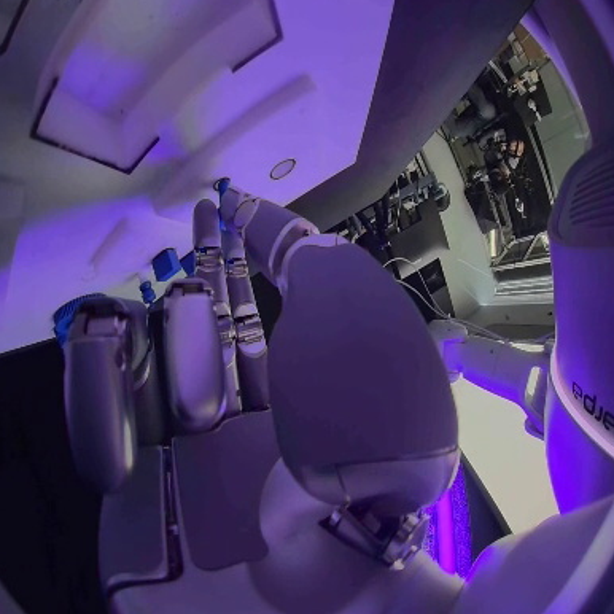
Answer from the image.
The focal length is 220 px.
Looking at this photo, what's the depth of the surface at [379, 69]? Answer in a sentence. Seen from the camera, the surface at [379, 69] lies at a depth of 0.098 m.
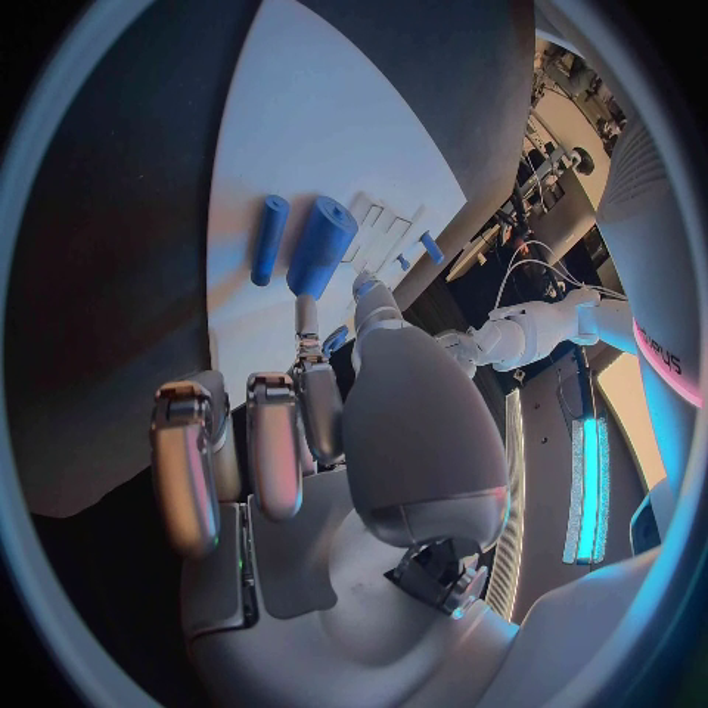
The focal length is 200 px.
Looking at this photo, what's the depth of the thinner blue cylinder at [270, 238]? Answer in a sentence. Seen from the camera, the thinner blue cylinder at [270, 238] lies at a depth of 0.099 m.
